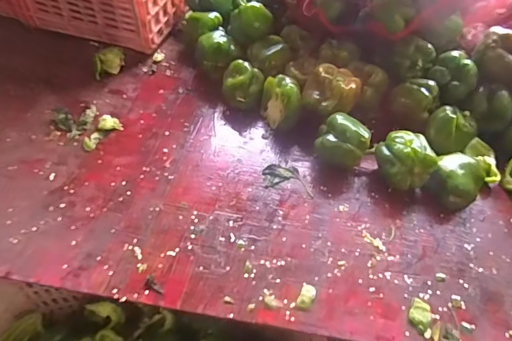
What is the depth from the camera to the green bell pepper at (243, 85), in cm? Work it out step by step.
Edge pixels: (242, 59), (242, 111)
Actual size across the view ≈ 9.4 cm
Apparent size = 111 − 59 = 52 px
Focal length ≈ 410 px
Distance = focal length × actual size / apparent size = 410 × 9.4 / 52 = 74.1 cm
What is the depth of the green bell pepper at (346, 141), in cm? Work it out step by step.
Edge pixels: (356, 119), (325, 164)
Actual size across the view ≈ 8.9 cm
Apparent size = √((356 − 325)² + (164 − 119)²) = 55 px
Distance = focal length × actual size / apparent size = 410 × 8.9 / 55 = 66.3 cm
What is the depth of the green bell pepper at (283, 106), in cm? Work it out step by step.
Edge pixels: (281, 74), (281, 131)
Actual size across the view ≈ 10.4 cm
Apparent size = 131 − 74 = 57 px
Distance = focal length × actual size / apparent size = 410 × 10.4 / 57 = 74.8 cm
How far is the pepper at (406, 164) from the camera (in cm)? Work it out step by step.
Edge pixels: (375, 160), (438, 160)
Actual size across the view ≈ 9.9 cm
Apparent size = 438 − 375 = 63 px
Distance = focal length × actual size / apparent size = 410 × 9.9 / 63 = 64.4 cm
